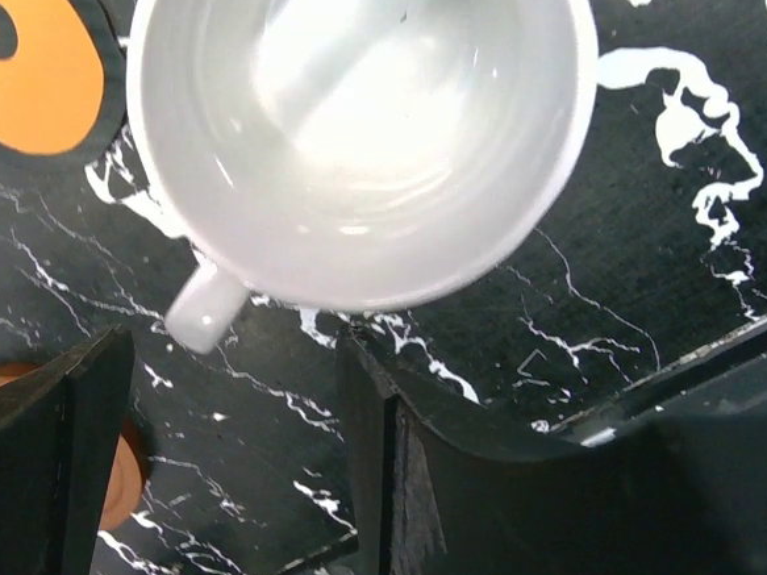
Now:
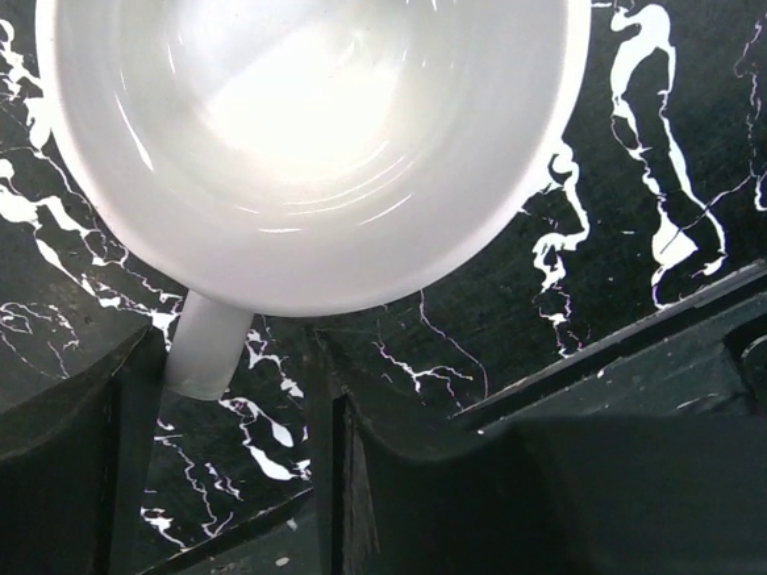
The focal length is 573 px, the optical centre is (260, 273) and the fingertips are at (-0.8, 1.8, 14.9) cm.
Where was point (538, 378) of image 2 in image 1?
[728, 346]
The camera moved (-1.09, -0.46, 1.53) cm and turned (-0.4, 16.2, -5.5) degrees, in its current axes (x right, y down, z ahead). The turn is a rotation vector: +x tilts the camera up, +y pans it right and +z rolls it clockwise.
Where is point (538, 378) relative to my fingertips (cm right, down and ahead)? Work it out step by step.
In image 1: (728, 346)
Lens distortion: small
With the camera's turn undone = (728, 346) rotated by (0.4, -16.2, 5.5) degrees = (497, 361)
Disparity in x = 497 - 538 = -41 px
Pixels from centre = 497 - 260 = 237 px
Depth = (focal length × move right - pixels from centre × move ahead) / disparity = (573 × (-1.09) - 237 × 1.53) / (-41) = (-624.57 - 362.61) / (-41) = -987.18 / (-41) = 24.1 cm
Right of the camera = (x - centre x) × depth / focal length = (538 - 260) × 24.1 / 573 = 11.7 cm
Down from the camera = (y - centre y) × depth / focal length = (378 - 273) × 24.1 / 573 = 4.4 cm
From the fingertips = (right, down, depth) - fingertips = (11.7, 4.4, 24.1) - (-0.8, 1.8, 14.9) = (12.5, 2.6, 9.2) cm
Would the fingertips close on that exact spot? no
